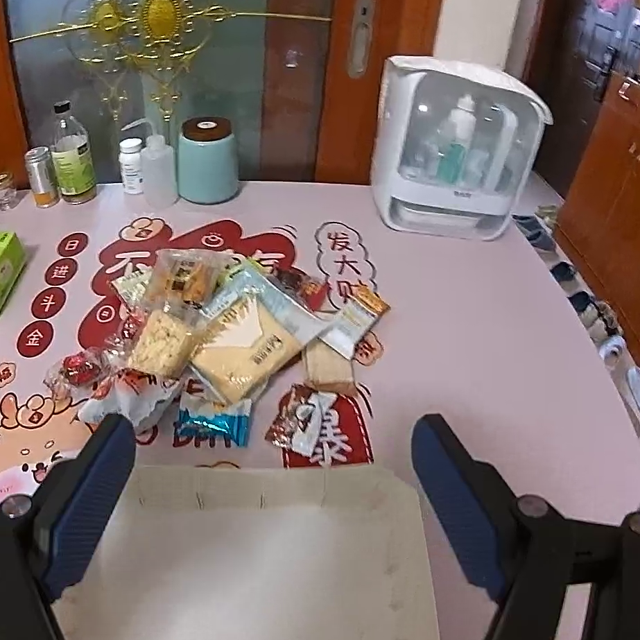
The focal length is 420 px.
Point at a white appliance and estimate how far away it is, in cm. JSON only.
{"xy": [458, 134], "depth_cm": 60.2}
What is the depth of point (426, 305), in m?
0.594
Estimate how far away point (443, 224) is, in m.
0.696
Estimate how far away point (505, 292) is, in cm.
62.4
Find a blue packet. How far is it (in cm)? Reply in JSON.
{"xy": [204, 416], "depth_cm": 42.8}
